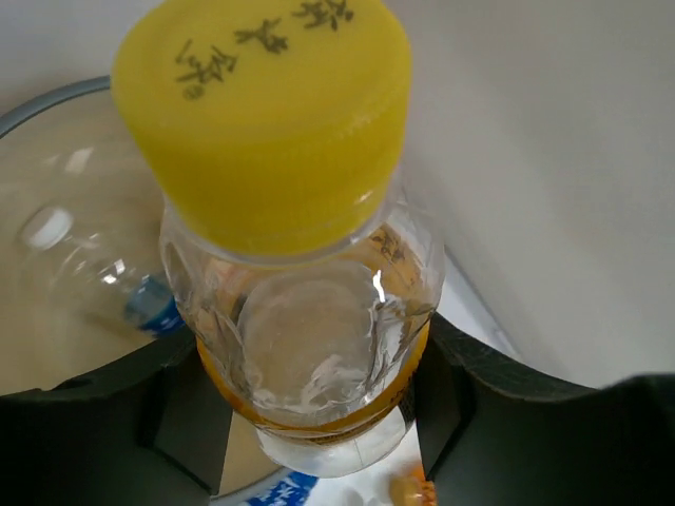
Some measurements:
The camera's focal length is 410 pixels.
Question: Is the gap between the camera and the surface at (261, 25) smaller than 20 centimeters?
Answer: yes

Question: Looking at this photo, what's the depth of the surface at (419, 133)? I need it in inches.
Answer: The surface at (419, 133) lies at roughly 22.3 inches from the camera.

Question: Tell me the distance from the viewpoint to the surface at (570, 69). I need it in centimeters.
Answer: The camera is separated from the surface at (570, 69) by 40.3 centimeters.

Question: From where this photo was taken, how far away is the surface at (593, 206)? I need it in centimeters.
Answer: The depth of the surface at (593, 206) is 47.8 centimeters.

